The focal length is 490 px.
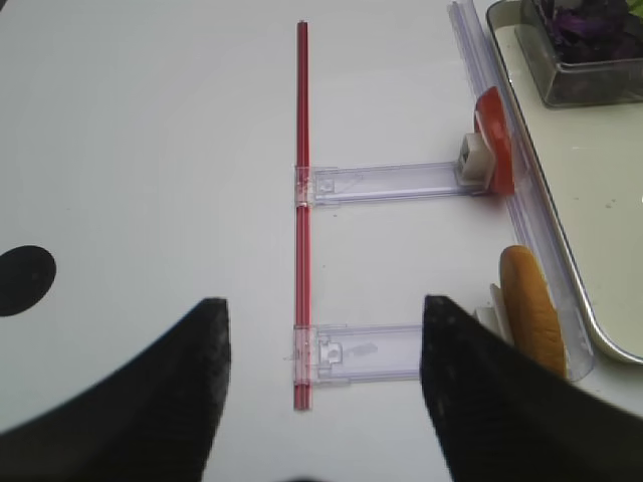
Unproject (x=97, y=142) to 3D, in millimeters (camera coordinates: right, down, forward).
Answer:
(-210, -71, 464)

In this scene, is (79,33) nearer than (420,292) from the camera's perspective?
No

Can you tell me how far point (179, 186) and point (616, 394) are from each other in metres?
0.355

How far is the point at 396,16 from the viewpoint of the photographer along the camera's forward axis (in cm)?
53.3

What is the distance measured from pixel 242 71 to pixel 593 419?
486 millimetres

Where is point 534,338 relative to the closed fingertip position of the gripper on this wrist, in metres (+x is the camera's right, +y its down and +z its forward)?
(0.104, 0.032, 0.123)

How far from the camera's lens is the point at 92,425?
6.6 cm

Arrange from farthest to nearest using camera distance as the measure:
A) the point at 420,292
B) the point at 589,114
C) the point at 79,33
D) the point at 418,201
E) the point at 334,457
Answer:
the point at 79,33
the point at 589,114
the point at 418,201
the point at 420,292
the point at 334,457

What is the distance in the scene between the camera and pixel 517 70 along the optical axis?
47.1 centimetres

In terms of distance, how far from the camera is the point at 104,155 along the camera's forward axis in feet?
1.488

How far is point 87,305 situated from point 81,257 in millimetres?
45

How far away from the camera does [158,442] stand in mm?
73

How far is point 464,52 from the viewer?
19.36 inches

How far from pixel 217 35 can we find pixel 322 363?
38.1cm

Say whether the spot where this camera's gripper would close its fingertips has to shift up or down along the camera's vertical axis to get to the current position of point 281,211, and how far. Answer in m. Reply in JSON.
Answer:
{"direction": "up", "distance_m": 0.033}

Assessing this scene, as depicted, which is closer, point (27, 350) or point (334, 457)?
point (334, 457)

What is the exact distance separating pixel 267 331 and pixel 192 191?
147 mm

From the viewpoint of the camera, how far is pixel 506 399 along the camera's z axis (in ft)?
0.238

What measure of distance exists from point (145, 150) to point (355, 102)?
20.0cm

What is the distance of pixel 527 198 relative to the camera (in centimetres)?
38.8

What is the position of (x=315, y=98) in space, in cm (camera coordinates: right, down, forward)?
(-0.7, -11.5, 47.3)

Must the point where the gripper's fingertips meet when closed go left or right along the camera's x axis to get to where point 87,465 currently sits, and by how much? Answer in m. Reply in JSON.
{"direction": "left", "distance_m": 0.027}

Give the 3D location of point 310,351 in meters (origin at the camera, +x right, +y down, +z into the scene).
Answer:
(-0.008, 0.091, 0.336)

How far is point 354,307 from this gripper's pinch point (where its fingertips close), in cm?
23.4

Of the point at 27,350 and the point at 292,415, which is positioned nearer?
the point at 292,415

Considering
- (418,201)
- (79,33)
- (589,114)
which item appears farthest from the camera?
(79,33)

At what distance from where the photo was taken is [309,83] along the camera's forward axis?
0.485 meters
